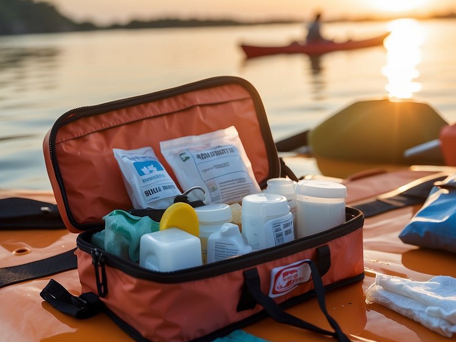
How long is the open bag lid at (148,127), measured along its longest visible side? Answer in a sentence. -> It's 0.262m long.
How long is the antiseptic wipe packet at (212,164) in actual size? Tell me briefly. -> Roughly 0.130m.
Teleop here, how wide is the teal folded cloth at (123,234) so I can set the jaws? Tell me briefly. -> The teal folded cloth at (123,234): about 0.066m.
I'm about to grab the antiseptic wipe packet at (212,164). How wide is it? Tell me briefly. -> Best guess: 0.093m.
